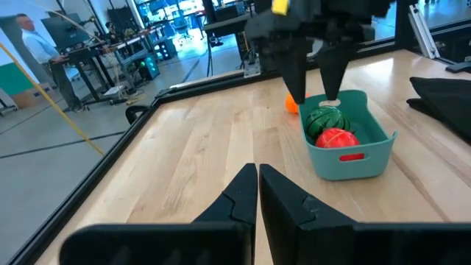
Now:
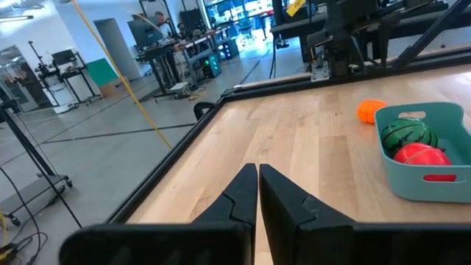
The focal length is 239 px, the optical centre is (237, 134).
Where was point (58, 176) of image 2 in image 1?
out of view
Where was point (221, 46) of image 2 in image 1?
[157, 46]
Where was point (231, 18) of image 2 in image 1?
[166, 17]
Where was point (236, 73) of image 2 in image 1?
[176, 73]
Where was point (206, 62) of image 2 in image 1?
[142, 63]
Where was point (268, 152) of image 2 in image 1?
[205, 151]
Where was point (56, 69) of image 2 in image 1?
out of view
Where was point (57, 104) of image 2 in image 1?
out of view
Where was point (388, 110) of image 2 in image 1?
[310, 100]
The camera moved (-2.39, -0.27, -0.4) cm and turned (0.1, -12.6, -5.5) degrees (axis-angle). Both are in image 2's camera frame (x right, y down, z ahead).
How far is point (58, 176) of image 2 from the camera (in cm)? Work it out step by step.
In image 1: out of view, so can't triangulate
Depth ~ 230.1 cm
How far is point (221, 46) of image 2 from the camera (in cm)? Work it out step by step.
In image 1: (157, 46)
Lens distortion: small
With the camera's turn undone = (157, 46) rotated by (-0.1, 12.6, 5.5) degrees = (220, 46)
Shift in x = 220 - 221 = -1 px, too small to triangulate
Depth ~ 494.2 cm
